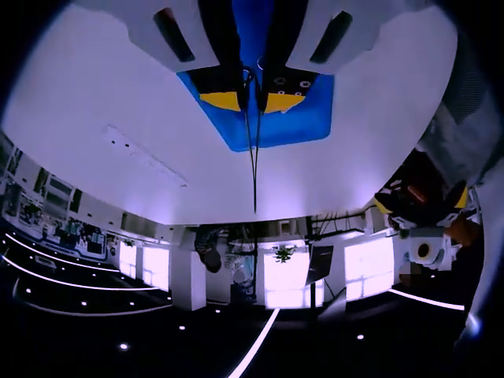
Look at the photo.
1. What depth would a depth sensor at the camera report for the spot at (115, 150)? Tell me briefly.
Estimated at 26 cm.
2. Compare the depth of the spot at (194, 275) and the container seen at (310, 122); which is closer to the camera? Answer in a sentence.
It looks like the container seen at (310, 122) is nearer.
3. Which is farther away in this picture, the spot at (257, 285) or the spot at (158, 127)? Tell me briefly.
Probably the spot at (257, 285).
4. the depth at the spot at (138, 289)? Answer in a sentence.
It's 366 cm away.
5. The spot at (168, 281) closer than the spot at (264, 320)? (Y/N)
N.
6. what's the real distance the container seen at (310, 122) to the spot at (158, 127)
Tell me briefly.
Close to 22 cm.
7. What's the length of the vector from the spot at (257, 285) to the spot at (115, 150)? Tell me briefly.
Roughly 467 cm.
